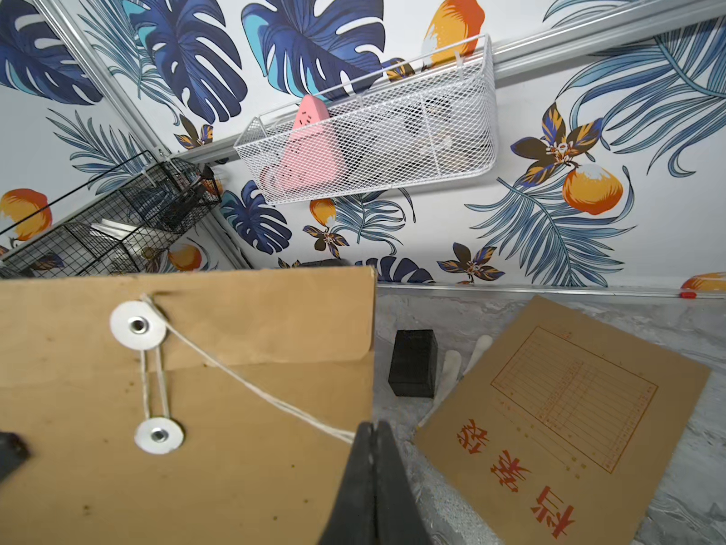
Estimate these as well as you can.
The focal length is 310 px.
<question>What is the distance between the camera and the point at (46, 225)? In centimeters, please.</question>
<answer>About 60.8cm.</answer>
<question>closest to cam between the point at (186, 479) and the point at (457, 354)?</question>
<answer>The point at (186, 479).</answer>
<question>What is the distance between the camera and the point at (412, 255)? In centimeters, please.</question>
<answer>About 70.0cm.</answer>
<question>Depth of the point at (720, 295) from the viewer? In centimeters, please.</question>
<answer>About 45.6cm.</answer>
<question>What is the distance between the camera and the point at (219, 388)? In centimeters, please.</question>
<answer>About 16.9cm.</answer>
<question>Distance from the point at (219, 388) to the point at (389, 178)? In centimeters, please.</question>
<answer>About 33.0cm.</answer>
<question>In three-dimensional space, how far apart are the point at (457, 354) and the point at (46, 225)? In centimeters, please.</question>
<answer>About 80.8cm.</answer>
<question>distance camera the point at (389, 178)
In centimeters, please.</question>
<answer>About 42.1cm.</answer>
